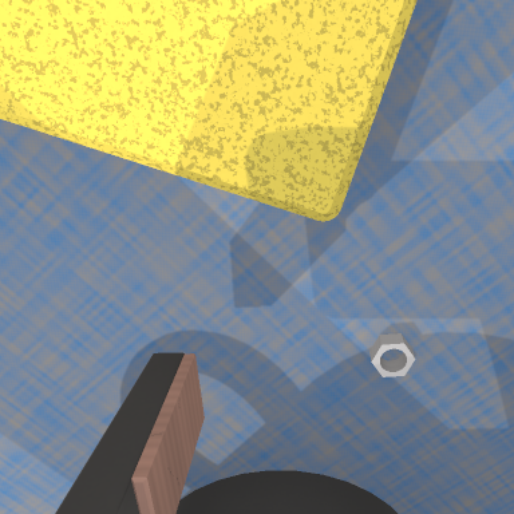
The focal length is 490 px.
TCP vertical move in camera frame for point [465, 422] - Down.
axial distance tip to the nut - 21 mm.
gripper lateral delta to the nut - Right: 8 mm.
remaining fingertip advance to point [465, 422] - 23 mm.
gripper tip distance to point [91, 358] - 75 mm.
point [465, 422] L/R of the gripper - Right.
